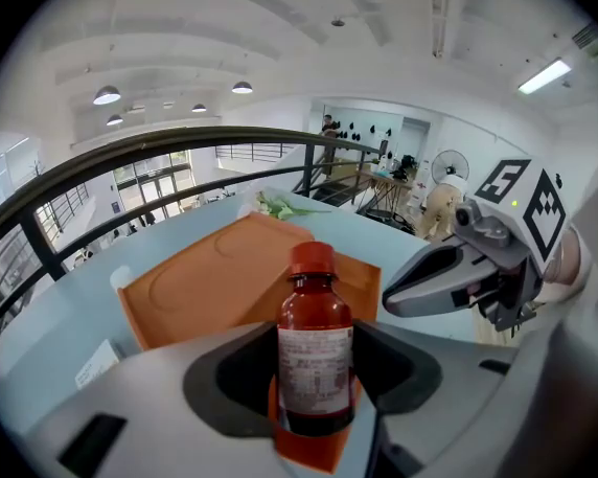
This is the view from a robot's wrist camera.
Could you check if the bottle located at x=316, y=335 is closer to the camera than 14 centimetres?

yes

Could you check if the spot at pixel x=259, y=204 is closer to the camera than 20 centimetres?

no

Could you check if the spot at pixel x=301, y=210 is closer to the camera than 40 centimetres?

no

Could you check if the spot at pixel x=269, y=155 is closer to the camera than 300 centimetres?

no

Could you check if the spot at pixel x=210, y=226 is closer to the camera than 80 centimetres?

yes

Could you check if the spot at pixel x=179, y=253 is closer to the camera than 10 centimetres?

no

